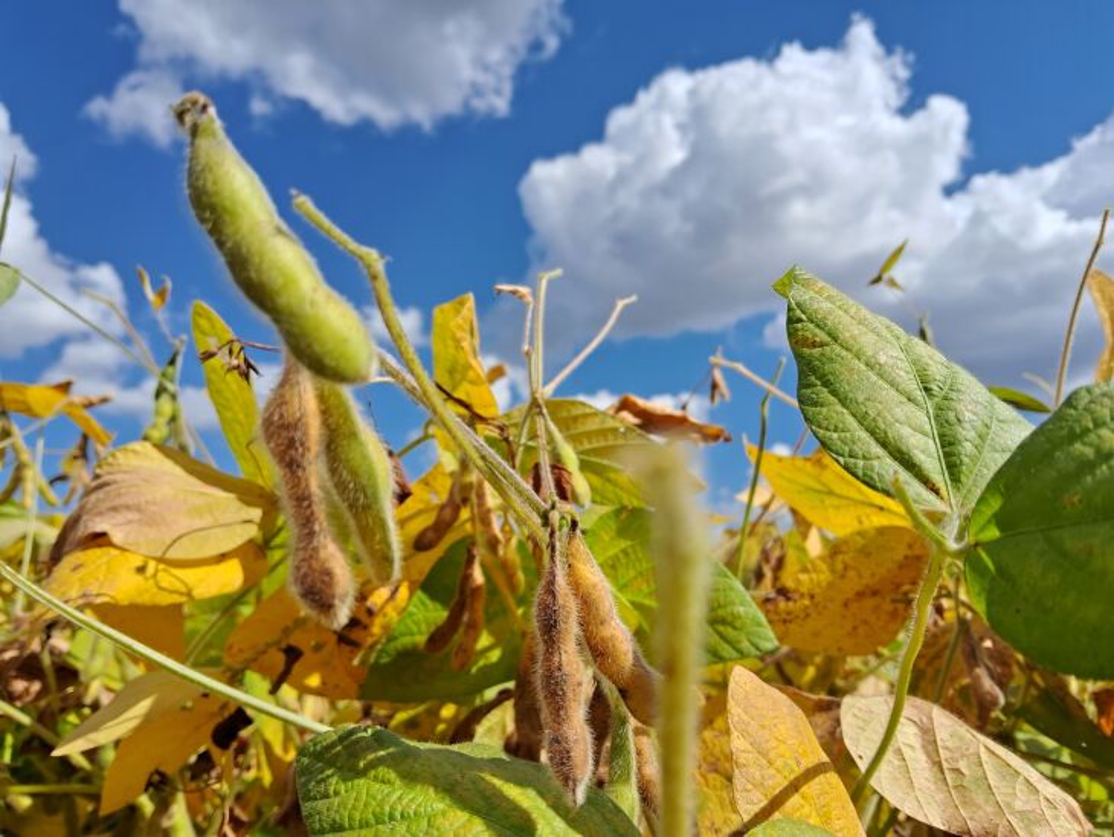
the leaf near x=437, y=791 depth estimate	25.0 centimetres.
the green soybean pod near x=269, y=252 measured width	1.1 centimetres.
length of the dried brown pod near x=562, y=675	4.5 centimetres.
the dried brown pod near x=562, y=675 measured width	0.8 centimetres.
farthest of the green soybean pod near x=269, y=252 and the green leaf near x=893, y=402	The green leaf.
